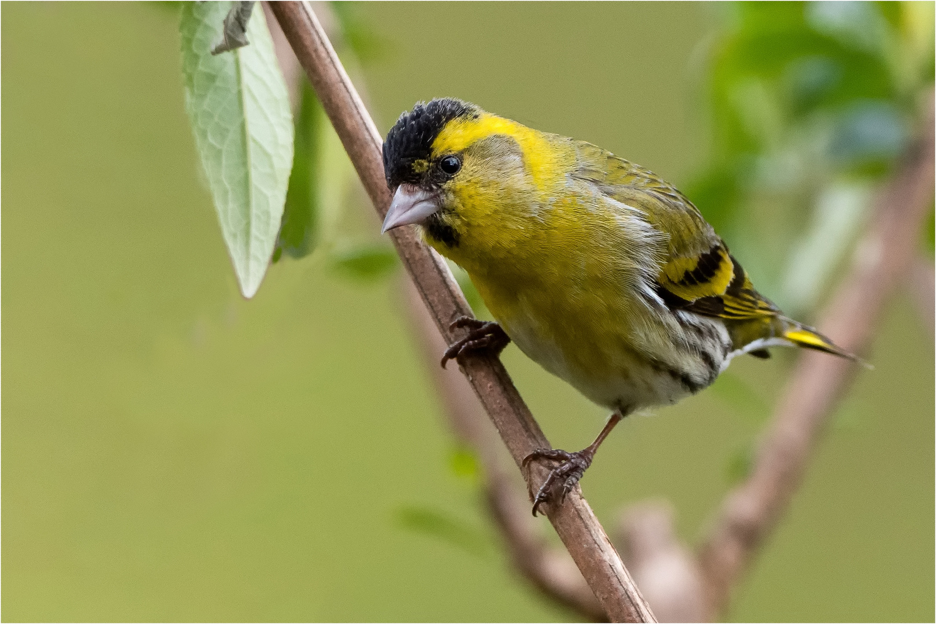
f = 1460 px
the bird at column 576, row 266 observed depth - 291 millimetres
